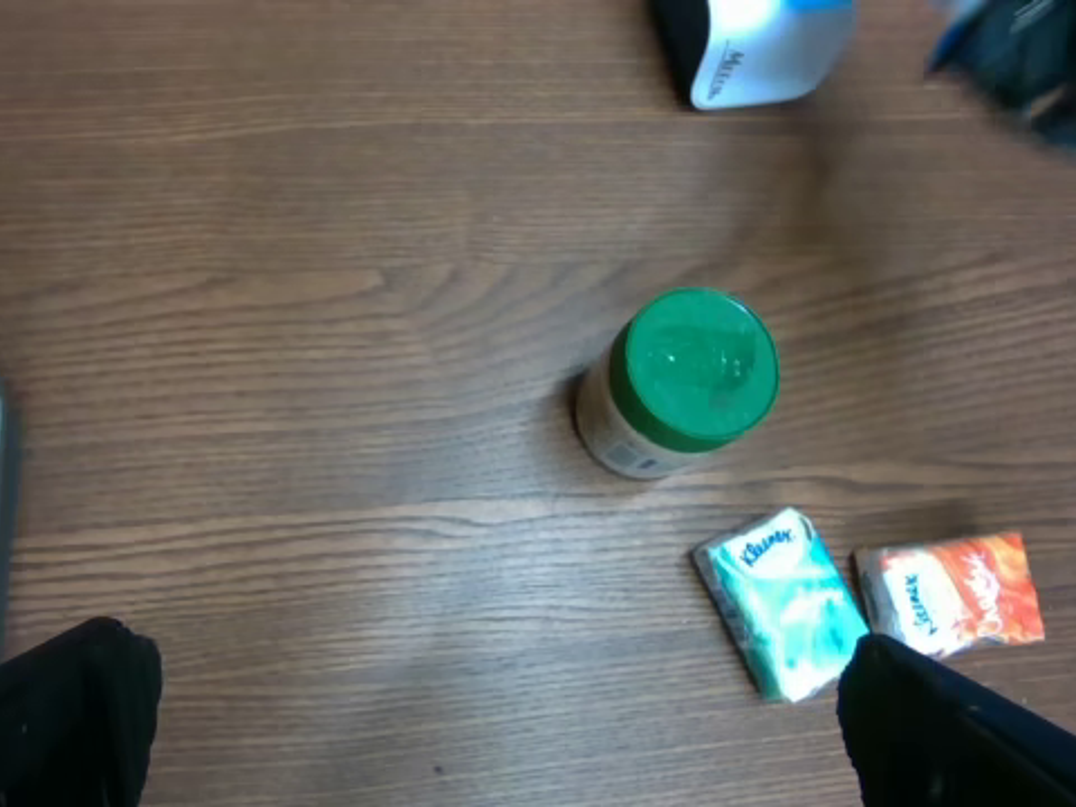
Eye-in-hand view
(1) Once the picture is rotated 180 degrees, which would have the smaller top-origin y pixel value, the teal packet near (785, 601) or the bottle near (754, 48)? Format: JSON
Solution: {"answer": "the teal packet"}
(2) Between saying the bottle near (754, 48) is on the photo's right and saying it is on the photo's left, which is the mistake, the second or the first? Format: JSON
Solution: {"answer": "the second"}
(3) A scanner reads this picture one horizontal line at a time, beginning with the top line. Which of the bottle near (754, 48) or the teal packet near (785, 601) does it reach first? Format: JSON
Solution: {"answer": "the bottle"}
(4) If you stood opposite the camera facing the lens, which side is the teal packet near (785, 601) on, right or left? Format: JSON
Solution: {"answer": "left"}
(5) Suppose the bottle near (754, 48) and a cup placed at the exact middle of the image trade positions. Which way does the bottle near (754, 48) travel, left or right? Format: JSON
Solution: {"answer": "left"}
